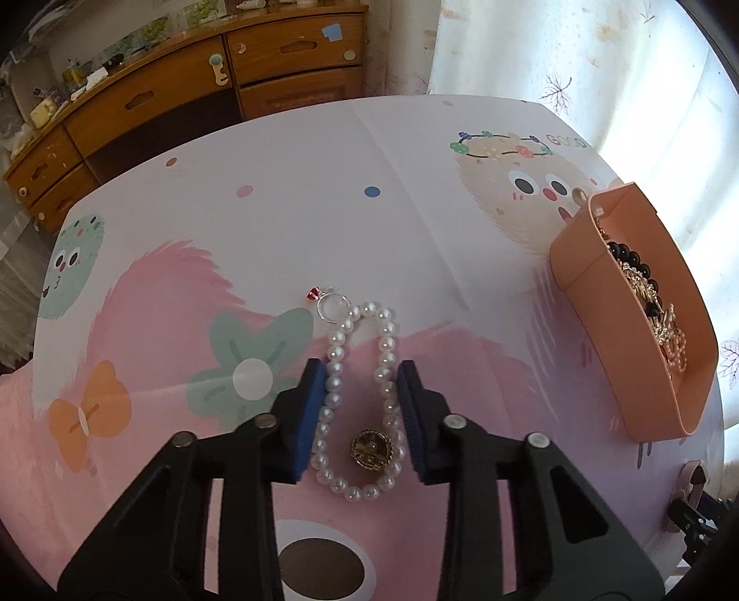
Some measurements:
the spot at pixel column 596, row 254 camera distance: 4.6 inches
proximity winner the spot at pixel column 244, row 389 vs the spot at pixel column 378, row 128: the spot at pixel column 244, row 389
the spot at pixel column 442, row 254/the spot at pixel column 231, row 369 farther from lens: the spot at pixel column 442, row 254
the spot at pixel column 325, row 169 depth from viewpoint: 7.7 inches
the spot at pixel column 210, row 388 depth value: 4.9 inches
3D dist the spot at pixel column 231, row 369 to the spot at pixel column 210, row 388: 0.6 inches
spatial distance the spot at pixel column 325, row 169 to the spot at pixel column 378, row 128: 3.0 inches
